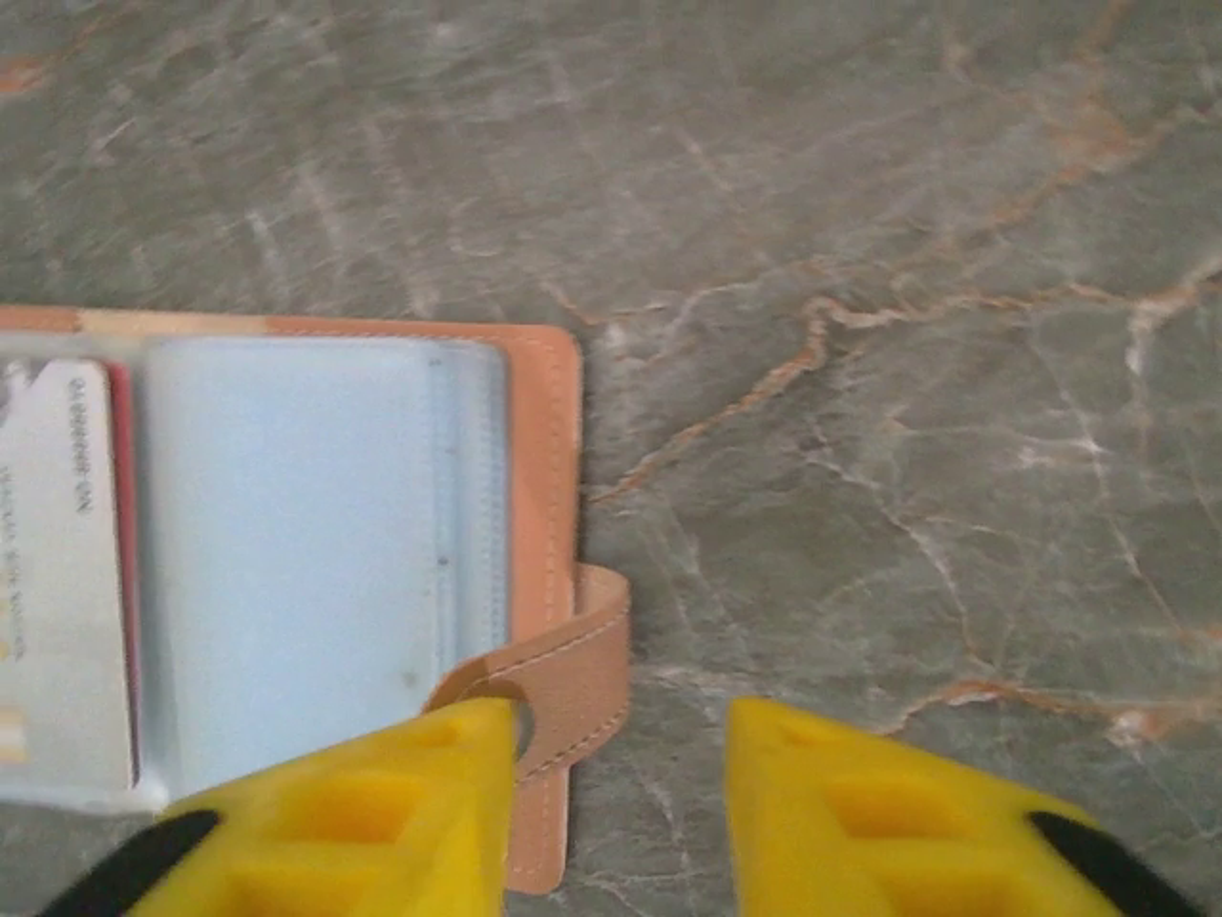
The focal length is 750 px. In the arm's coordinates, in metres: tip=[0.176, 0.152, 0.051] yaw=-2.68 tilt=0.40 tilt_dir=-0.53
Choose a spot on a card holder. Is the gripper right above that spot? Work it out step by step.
Card holder: pixel (562, 660)
Where the gripper would land: (672, 624)
Gap right in the image: about -0.013 m
Gap up in the image: about 0.002 m
Image right, in the arm's axes = (cos(yaw), sin(yaw)) = (cos(-2.68), sin(-2.68)) = (-0.895, -0.445)
Image up, in the arm's axes = (-sin(yaw), cos(yaw)) = (0.445, -0.895)
Move = gap right * image right + gap up * image up = -0.013 * (-0.895, -0.445) + 0.002 * (0.445, -0.895) = (0.013, 0.004) m
Target = tip + move = (0.176, 0.152) + (0.013, 0.004) = (0.189, 0.156) m
Length of the move = sqrt(0.013^2 + 0.004^2) = 0.014 m
Lined up (within 0.02 m)? 0.014 < 0.02, so yes
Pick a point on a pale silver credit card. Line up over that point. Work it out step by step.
Pale silver credit card: pixel (65, 702)
Where the gripper would land: (672, 624)
Gap right in the image: about -0.118 m
Gap up in the image: about -0.020 m
Image right, in the arm's axes = (cos(yaw), sin(yaw)) = (cos(-2.68), sin(-2.68)) = (-0.895, -0.445)
Image up, in the arm's axes = (-sin(yaw), cos(yaw)) = (0.445, -0.895)
Move = gap right * image right + gap up * image up = -0.118 * (-0.895, -0.445) + (-0.020) * (0.445, -0.895) = (0.097, 0.070) m
Target = tip + move = (0.176, 0.152) + (0.097, 0.070) = (0.273, 0.222) m
Length of the move = sqrt(0.097^2 + 0.070^2) = 0.120 m
Lined up before moving (within 0.02 m)? 0.120 >= 0.02, so no
